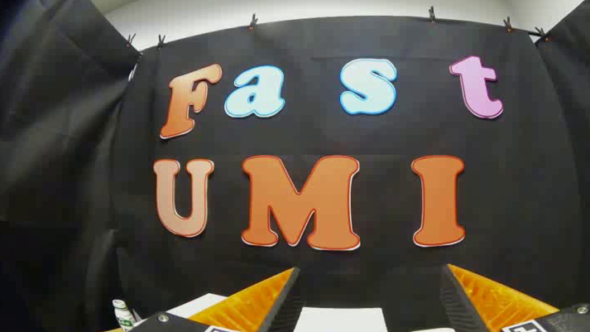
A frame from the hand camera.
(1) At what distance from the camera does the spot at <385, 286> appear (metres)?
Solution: Close to 0.614 m.
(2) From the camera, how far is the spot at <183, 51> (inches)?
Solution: 42.0 in or so.
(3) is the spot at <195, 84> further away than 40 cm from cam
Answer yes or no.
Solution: Yes.
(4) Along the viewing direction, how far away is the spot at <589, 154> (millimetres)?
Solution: Maybe 473 mm.
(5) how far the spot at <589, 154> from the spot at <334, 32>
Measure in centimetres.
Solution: I'd say 104.9 cm.
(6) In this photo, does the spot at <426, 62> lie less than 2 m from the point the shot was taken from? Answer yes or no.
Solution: Yes.
